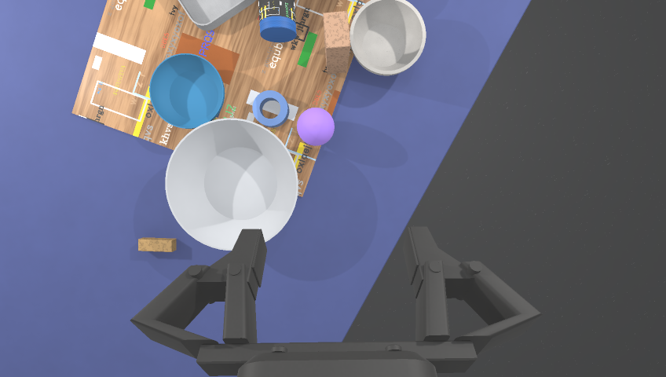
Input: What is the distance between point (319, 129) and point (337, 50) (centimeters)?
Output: 10.6 centimeters.
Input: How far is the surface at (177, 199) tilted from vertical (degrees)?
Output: 36 deg.
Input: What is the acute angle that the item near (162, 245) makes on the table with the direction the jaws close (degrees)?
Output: 3 deg.
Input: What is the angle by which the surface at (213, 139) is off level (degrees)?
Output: 50 deg.
